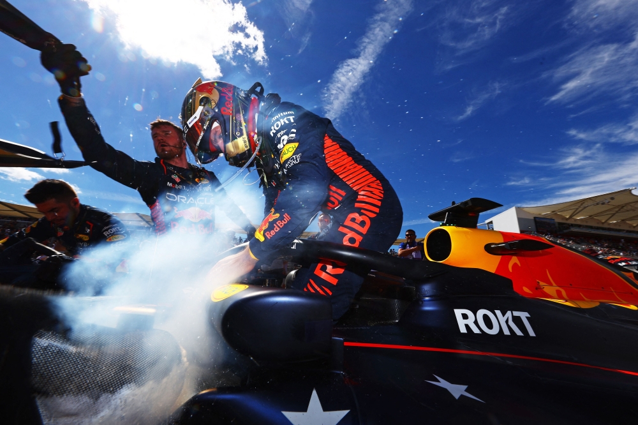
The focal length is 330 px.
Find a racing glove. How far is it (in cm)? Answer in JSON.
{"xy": [66, 67], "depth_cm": 119.4}
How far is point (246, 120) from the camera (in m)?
1.340
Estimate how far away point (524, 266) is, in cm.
107.2
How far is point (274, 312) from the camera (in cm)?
56.8
